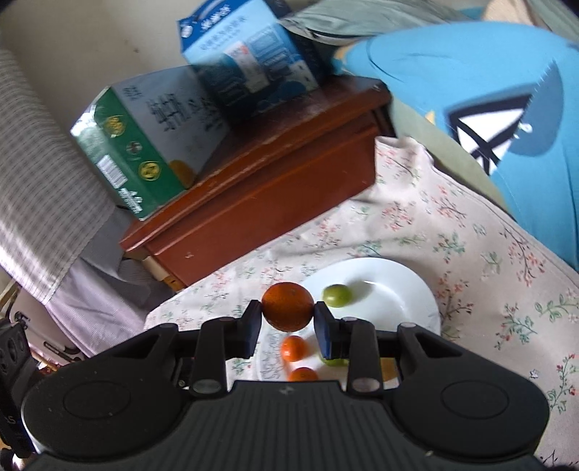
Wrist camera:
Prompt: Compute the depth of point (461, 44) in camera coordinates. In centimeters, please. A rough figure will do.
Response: 12cm

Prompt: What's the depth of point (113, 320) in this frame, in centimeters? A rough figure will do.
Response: 60cm

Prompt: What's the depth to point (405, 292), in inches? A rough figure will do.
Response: 10in

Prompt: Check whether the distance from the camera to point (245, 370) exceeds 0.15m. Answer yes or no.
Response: Yes

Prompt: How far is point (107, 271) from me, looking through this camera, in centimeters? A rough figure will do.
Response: 56cm

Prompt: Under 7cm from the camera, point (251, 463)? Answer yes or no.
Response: Yes

